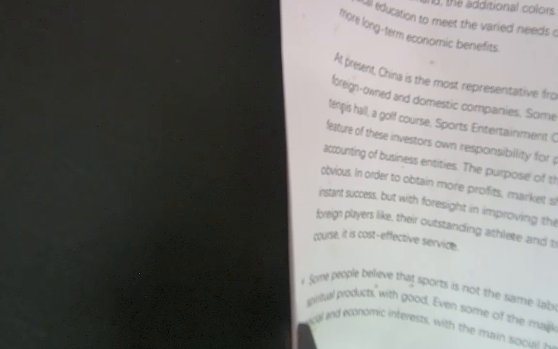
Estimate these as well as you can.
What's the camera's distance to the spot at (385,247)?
107 millimetres

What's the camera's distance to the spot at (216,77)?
94 millimetres

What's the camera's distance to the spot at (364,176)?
105 millimetres

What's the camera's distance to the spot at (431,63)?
103 millimetres

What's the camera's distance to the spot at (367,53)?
102 millimetres

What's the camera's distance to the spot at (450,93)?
104 millimetres

